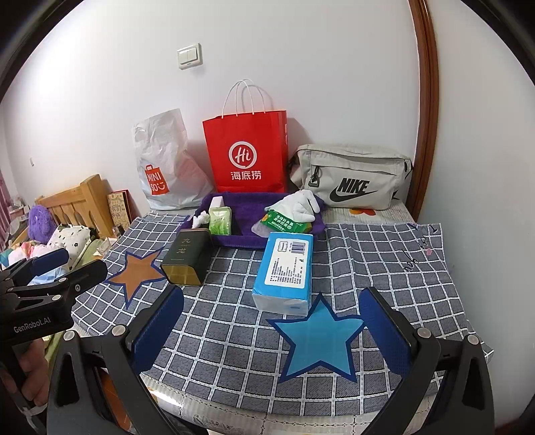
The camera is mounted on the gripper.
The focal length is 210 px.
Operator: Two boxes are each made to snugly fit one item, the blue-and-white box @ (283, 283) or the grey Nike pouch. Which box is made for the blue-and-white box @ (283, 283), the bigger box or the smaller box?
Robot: the smaller box
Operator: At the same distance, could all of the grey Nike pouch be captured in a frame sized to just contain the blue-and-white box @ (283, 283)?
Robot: no
